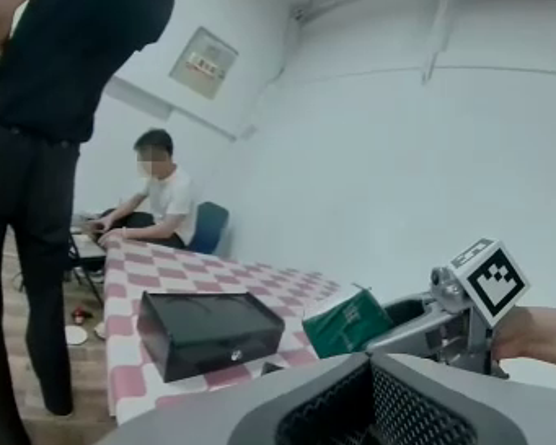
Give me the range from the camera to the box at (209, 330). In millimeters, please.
412 mm.

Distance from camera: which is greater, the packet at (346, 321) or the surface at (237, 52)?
The surface at (237, 52).

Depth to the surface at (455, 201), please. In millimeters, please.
862 mm.

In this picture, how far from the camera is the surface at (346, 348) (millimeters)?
216 mm.

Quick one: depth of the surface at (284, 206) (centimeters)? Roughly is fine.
178 cm.

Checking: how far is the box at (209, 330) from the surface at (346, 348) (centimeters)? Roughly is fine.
27 cm.

